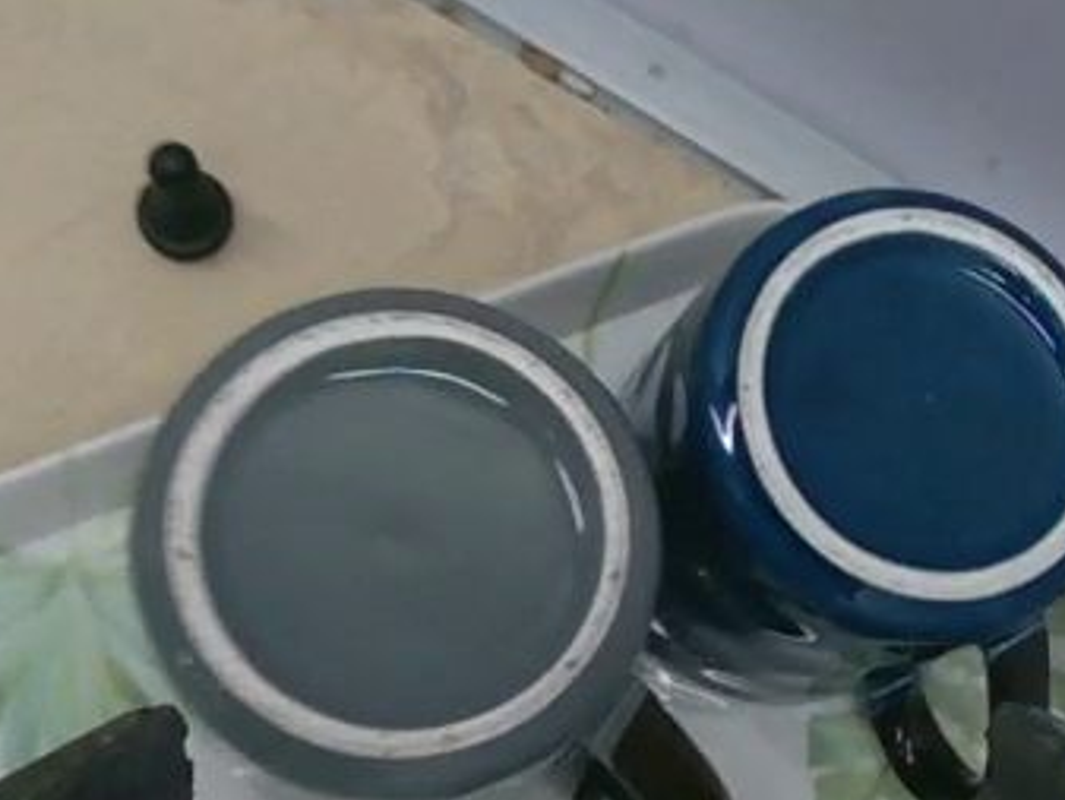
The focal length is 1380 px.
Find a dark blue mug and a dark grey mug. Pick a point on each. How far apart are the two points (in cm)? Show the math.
Dark blue mug: at (883, 390), depth ≈ 23.4 cm
Dark grey mug: at (399, 548), depth ≈ 21.3 cm
Gap across the image ≈ 8.4 cm
Depth gap = 23.4 - 21.3 = 2.1 cm
Total distance = sqrt(gap across the image^2 + depth gap^2) = sqrt(8.4^2 + 2.1^2) = 8.7 cm
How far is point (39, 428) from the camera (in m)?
0.295
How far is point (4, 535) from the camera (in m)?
0.283
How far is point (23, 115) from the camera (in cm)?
30.5
